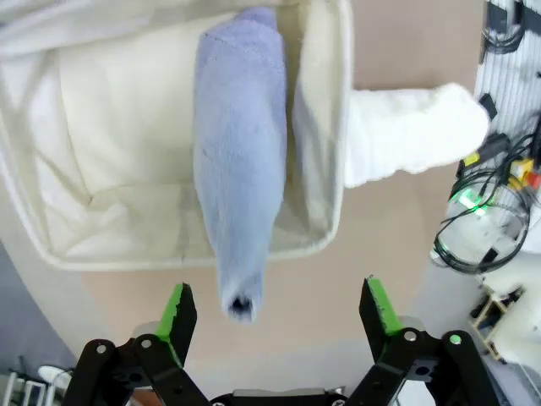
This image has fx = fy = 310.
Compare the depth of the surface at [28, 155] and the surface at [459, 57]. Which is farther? The surface at [459, 57] is more distant.
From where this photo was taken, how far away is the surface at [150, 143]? About 313 mm.
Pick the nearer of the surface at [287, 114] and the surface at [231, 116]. The surface at [231, 116] is closest.
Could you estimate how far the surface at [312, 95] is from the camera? It's about 227 mm away.
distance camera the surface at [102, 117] 285 mm or so.
